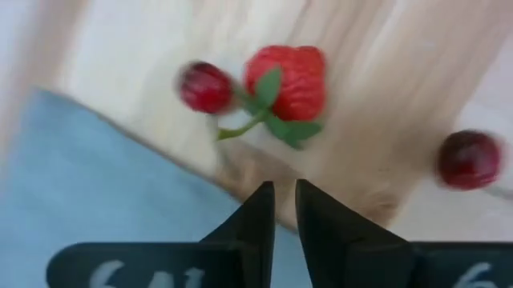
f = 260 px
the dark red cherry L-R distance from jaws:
Left 3.1 cm.
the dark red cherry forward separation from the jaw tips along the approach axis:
1.1 cm.
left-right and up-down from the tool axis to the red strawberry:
Right 0.1 cm and up 4.6 cm.
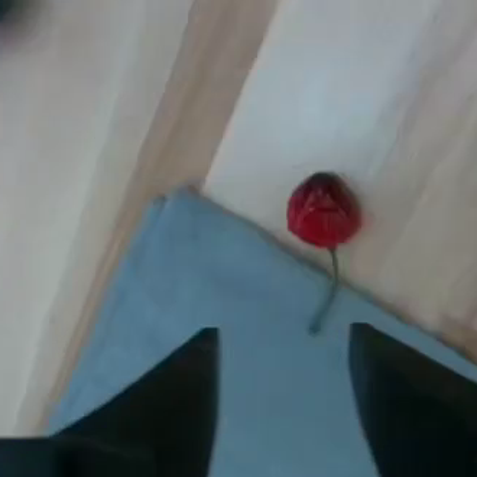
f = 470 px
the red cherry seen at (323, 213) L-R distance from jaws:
Right 1.6 cm.
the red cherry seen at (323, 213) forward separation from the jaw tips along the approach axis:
4.7 cm.
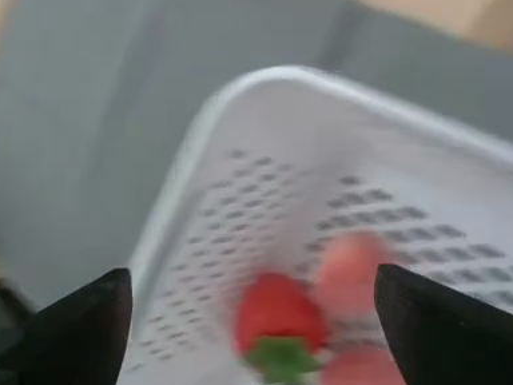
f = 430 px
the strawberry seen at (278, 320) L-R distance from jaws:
Right 1.6 cm.
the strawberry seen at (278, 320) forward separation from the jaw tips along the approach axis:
5.1 cm.
